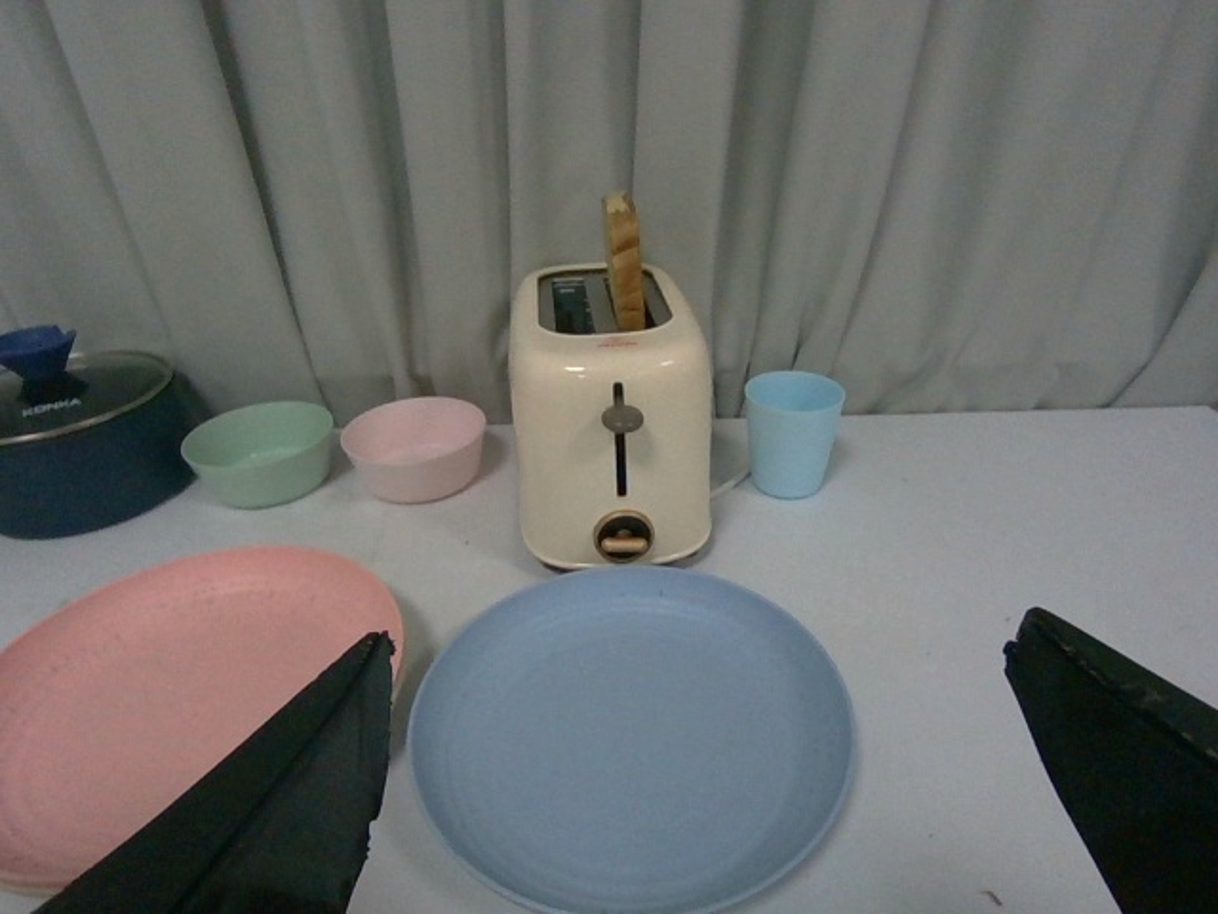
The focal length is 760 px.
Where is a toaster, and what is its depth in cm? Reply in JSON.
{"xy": [611, 404], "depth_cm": 45.6}
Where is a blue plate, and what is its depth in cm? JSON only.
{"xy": [632, 734], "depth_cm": 40.2}
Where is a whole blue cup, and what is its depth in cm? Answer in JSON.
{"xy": [781, 423], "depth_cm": 56.5}
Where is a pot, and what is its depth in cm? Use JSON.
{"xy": [96, 429], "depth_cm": 55.6}
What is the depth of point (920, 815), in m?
0.362
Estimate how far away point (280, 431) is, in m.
0.672
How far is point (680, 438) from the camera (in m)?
0.480
